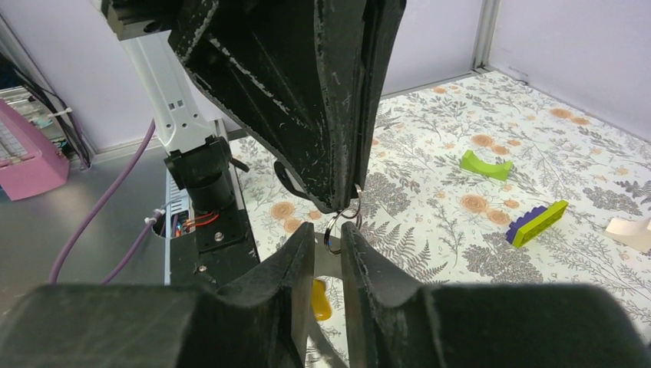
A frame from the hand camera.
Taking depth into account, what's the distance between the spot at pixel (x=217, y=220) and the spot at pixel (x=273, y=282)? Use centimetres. 47.7 cm
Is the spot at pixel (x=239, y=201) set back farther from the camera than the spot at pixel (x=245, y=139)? No
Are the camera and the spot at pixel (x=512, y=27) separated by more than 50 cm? Yes
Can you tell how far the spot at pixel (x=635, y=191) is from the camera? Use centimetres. 50.7 cm
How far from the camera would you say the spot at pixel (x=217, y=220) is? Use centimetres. 52.7 cm
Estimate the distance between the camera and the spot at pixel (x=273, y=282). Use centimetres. 8.0 cm
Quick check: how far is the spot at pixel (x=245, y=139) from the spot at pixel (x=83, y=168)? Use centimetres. 34.3 cm
